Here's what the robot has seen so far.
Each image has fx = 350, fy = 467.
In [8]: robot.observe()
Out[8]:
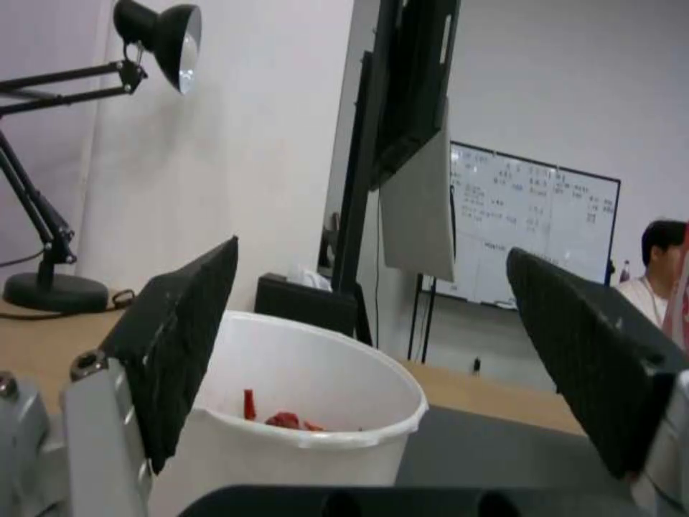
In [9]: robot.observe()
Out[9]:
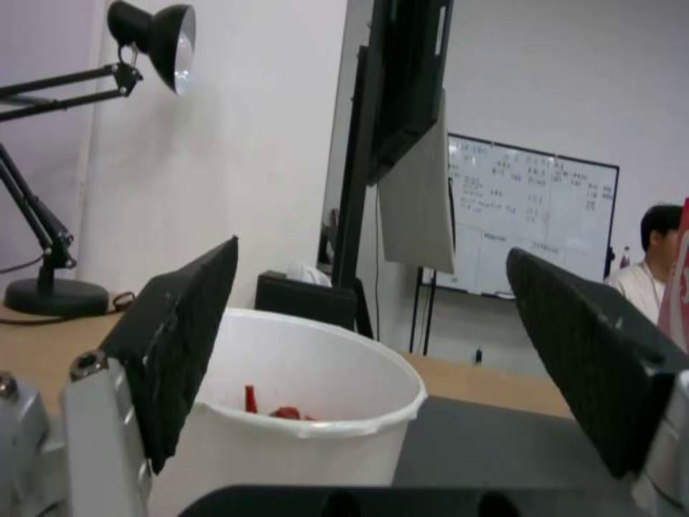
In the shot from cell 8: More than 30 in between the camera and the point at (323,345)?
No
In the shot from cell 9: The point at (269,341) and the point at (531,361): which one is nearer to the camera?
The point at (269,341)
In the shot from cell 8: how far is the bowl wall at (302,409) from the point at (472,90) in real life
117.1 in
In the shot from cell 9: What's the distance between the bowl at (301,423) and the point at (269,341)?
8.3 in
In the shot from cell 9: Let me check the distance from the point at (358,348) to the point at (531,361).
130.6 in
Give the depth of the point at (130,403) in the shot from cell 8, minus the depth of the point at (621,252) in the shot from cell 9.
-113.9 in
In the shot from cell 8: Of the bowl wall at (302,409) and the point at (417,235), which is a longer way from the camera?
The point at (417,235)
